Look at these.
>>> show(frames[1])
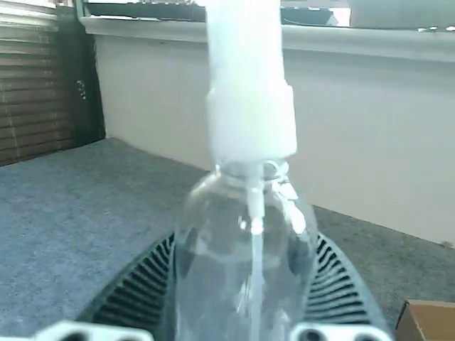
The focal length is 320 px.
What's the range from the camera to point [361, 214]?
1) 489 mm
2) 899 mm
1
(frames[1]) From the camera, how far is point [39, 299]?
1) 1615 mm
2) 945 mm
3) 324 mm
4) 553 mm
3
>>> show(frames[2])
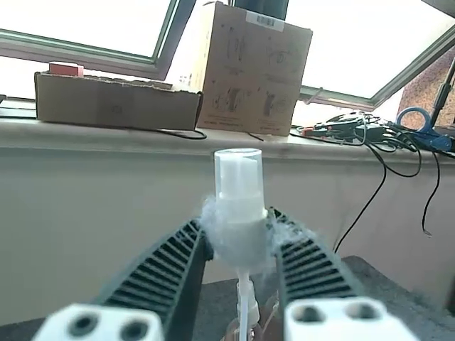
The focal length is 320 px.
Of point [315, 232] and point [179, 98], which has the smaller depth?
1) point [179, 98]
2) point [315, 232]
1
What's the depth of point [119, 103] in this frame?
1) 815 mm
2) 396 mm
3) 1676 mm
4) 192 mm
2
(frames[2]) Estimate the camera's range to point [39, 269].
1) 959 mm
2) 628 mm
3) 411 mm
3
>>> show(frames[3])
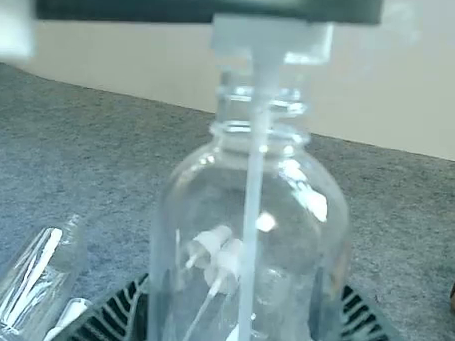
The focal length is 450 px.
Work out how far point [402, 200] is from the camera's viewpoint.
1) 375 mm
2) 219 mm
1
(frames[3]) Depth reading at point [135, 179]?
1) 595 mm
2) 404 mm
2
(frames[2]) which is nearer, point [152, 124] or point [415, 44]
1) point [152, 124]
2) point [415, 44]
1
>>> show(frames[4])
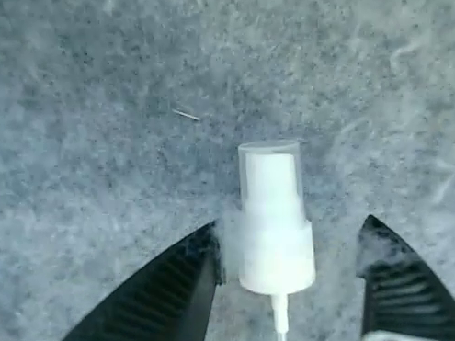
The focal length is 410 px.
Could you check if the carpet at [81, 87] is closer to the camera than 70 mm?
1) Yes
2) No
2
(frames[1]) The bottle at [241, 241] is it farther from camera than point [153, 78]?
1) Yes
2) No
2
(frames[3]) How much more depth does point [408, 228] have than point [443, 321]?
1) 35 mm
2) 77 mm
2
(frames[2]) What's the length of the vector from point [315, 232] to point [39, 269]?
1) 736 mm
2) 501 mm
2
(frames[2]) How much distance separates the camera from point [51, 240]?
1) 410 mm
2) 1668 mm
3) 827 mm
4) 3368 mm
1
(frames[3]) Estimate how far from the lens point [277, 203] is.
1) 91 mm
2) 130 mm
1
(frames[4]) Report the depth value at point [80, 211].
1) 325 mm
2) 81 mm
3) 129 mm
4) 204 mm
3
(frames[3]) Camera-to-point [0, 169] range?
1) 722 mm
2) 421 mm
2
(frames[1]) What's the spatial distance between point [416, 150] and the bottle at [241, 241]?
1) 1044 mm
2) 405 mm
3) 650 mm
2
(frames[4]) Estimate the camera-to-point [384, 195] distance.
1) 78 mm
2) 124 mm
2
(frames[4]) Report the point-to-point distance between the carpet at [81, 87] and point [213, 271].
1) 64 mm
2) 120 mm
1
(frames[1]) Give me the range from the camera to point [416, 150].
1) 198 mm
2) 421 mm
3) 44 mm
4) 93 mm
2
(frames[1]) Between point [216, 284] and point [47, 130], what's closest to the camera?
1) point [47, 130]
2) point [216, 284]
2
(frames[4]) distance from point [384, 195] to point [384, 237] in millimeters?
16 mm
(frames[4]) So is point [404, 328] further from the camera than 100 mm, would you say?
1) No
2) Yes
1
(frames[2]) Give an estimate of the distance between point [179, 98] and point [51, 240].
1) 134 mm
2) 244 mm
2
